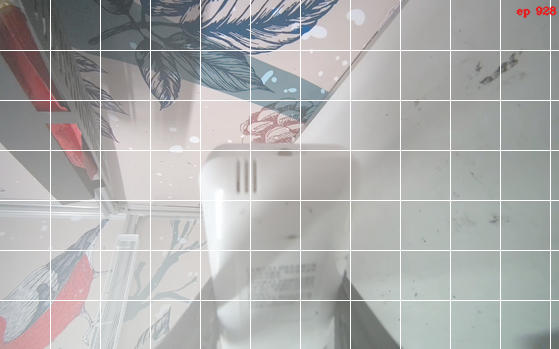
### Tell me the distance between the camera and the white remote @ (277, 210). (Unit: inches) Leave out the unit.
2.4

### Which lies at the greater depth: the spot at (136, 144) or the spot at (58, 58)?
spot at (136, 144)

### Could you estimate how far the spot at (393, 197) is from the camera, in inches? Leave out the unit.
9.0

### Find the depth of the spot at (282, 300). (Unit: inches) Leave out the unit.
3.0

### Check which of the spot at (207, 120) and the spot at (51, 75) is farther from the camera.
spot at (207, 120)

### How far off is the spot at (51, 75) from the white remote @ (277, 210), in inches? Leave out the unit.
8.7

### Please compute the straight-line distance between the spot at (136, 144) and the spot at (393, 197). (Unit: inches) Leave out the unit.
21.1

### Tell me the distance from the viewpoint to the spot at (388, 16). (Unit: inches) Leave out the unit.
11.1

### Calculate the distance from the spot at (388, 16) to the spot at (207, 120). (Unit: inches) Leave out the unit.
14.3

